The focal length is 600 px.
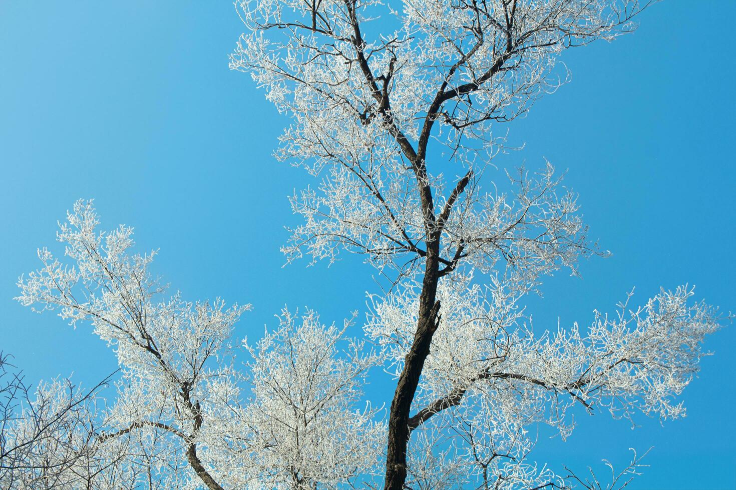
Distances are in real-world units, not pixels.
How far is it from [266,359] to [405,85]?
11.7ft

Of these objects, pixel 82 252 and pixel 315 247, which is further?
pixel 82 252

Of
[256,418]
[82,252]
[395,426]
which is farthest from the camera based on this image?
[82,252]

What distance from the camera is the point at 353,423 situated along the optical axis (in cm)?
734

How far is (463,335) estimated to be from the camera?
716 centimetres

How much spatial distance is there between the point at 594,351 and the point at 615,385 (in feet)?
1.28

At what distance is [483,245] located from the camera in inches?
208

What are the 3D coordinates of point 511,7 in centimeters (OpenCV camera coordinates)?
(133, -221, 561)

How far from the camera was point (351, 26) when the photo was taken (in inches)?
227

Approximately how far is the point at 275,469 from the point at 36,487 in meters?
2.55

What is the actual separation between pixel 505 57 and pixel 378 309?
3.51 m

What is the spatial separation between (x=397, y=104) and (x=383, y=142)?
0.73 m

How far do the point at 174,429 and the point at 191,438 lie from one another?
0.24 m

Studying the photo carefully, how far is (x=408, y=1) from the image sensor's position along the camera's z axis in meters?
5.72

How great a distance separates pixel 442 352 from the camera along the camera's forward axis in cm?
684

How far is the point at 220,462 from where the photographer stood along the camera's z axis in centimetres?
696

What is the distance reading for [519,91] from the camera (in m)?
5.23

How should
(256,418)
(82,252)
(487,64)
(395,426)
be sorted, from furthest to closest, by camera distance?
(82,252), (256,418), (487,64), (395,426)

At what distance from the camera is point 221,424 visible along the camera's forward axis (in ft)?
22.3

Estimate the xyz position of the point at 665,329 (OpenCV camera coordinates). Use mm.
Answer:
(3097, 879, 6289)

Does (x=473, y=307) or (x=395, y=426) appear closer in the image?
(x=395, y=426)

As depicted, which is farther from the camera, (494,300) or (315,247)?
(494,300)

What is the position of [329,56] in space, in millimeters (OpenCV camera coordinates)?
(-390, -1898, 6059)
